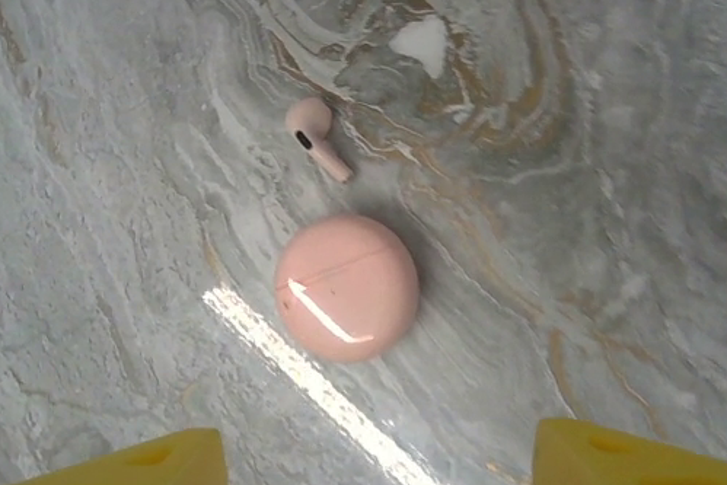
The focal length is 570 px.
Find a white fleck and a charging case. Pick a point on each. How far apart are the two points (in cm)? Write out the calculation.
White fleck: pixel (418, 41), depth ~ 19.5 cm
Charging case: pixel (347, 287), depth ~ 18.0 cm
Gap across the image ~ 8.6 cm
Depth gap = 19.5 - 18.0 = 1.5 cm
Total distance = sqrt(gap across the image**2 + depth gap**2) = sqrt(8.6**2 + 1.5**2) = 8.7 cm
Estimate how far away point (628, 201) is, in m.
0.174
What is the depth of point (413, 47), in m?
0.196
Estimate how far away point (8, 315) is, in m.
0.255
